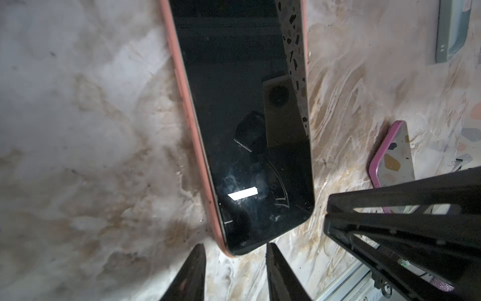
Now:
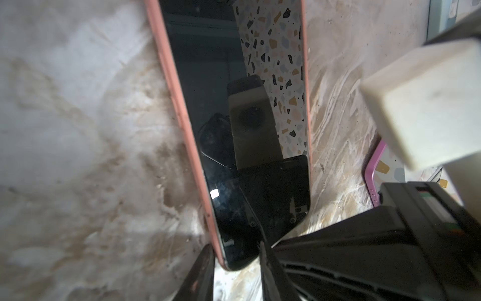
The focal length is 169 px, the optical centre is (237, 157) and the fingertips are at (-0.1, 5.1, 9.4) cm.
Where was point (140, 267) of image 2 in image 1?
[163, 240]
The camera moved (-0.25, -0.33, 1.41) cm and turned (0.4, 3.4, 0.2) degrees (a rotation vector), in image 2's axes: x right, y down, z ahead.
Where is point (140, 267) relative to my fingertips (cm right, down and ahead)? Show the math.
Match in image 1: (163, 240)
Lens distortion: small
Corrected for the turn = (163, 240) rotated by (-0.4, -3.4, -0.2) degrees = (151, 244)
Parallax in y = 244 - 267 = -23 px
Pixels from centre = 244 - 157 = 87 px
Depth = (focal length × move down - pixels from centre × move ahead) / parallax = (169 × (-0.33) - 87 × 1.41) / (-23) = (-55.77 - 122.67) / (-23) = -178.44 / (-23) = 7.8 cm
Right of the camera ≈ -4.4 cm
Down from the camera ≈ 4.7 cm
From the fingertips = (right, down, depth) - fingertips = (-4.4, 4.7, 7.8) - (-0.1, 5.1, 9.4) = (-4.3, -0.4, -1.6) cm
Between the fingers? maybe
